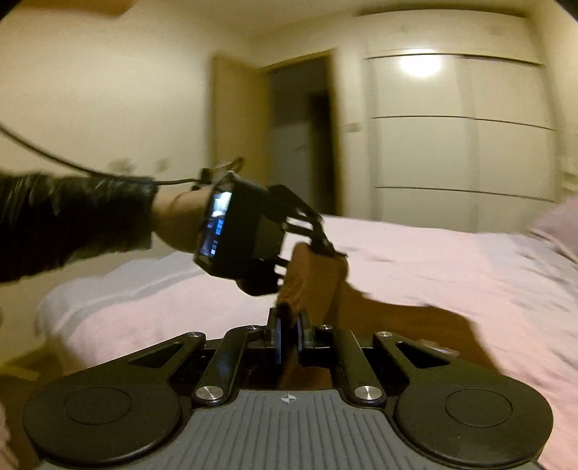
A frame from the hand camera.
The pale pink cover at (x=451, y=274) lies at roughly 0.6 meters from the camera.
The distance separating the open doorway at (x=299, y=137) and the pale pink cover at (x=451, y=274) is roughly 2.5 meters.
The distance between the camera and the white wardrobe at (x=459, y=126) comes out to 1.5 meters.
